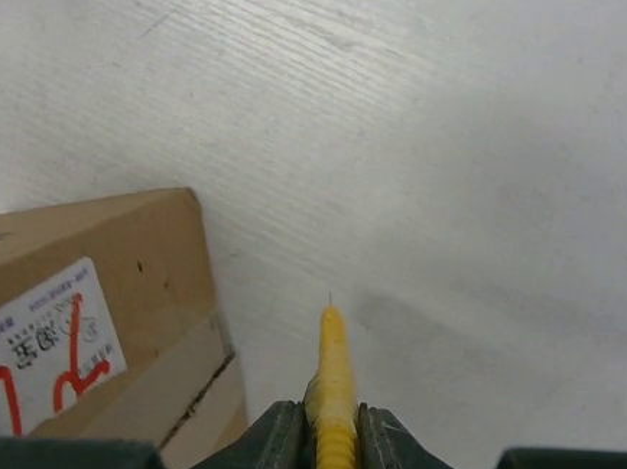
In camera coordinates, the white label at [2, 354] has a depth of 4.3 in.
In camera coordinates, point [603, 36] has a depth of 7.6 in.
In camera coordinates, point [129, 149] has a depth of 9.0 in.
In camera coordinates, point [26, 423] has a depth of 4.5 in.
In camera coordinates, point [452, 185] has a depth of 8.4 in.
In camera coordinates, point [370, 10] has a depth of 8.0 in.
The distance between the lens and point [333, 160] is 8.6 in.
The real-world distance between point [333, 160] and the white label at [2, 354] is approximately 5.4 in.
